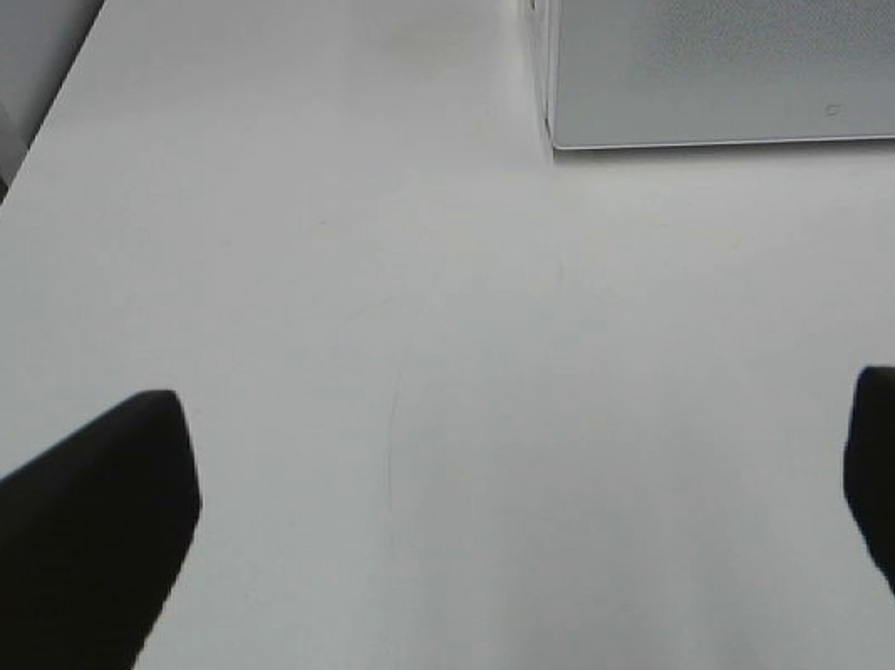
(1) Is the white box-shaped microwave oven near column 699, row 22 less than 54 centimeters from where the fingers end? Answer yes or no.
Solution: yes
